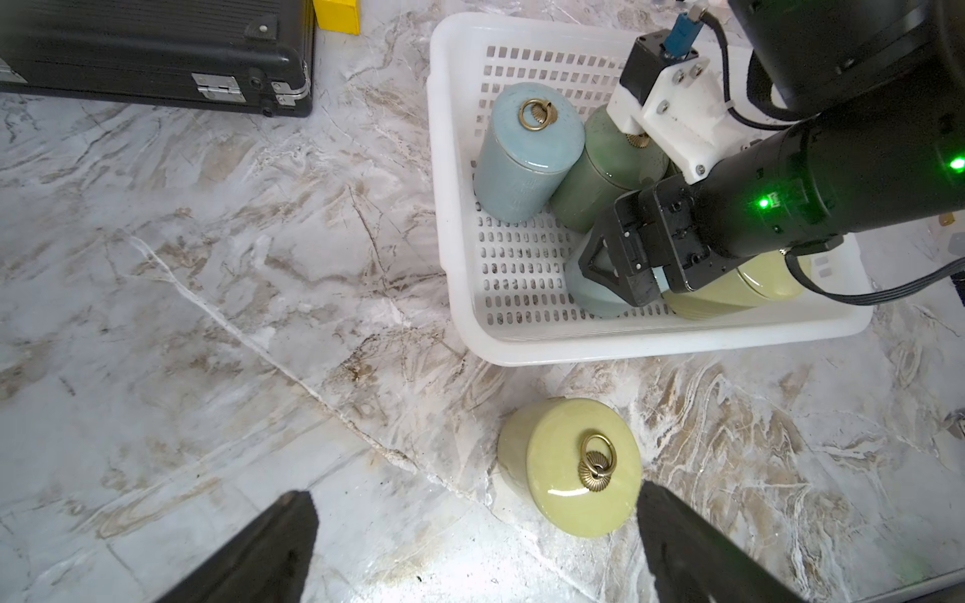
Query: Based on this wrist cam shot, is the blue canister at (534, 139) left of where the TCP is now?
1. Yes 2. No
Result: 2.
Query: Under 20 inches from my fingertips to the white basket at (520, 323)?
1. Yes 2. No
Result: 1.
Query: Would a move to the left bring the gripper in line with the green canister at (621, 164)?
1. Yes 2. No
Result: 2.
Query: In the picture from the camera on the wrist, what's the up/down difference between the blue canister at (534, 139) and the gripper's direction line?
1. 3.2 inches up 2. 3.2 inches down
Result: 1.
Query: how far is the blue canister at (534, 139) in front of gripper along the direction its pointing
1. 0.9 inches 2. 1.9 inches 3. 4.1 inches 4. 8.7 inches
Result: 4.
Query: From what the wrist cam shows, up or down to be dead-on the green canister at (621, 164)?
1. up 2. down
Result: 1.
Query: How far is the green canister at (621, 164) in front of your fingers, counting only the direction they point?
1. 5.2 inches 2. 9.1 inches
Result: 2.
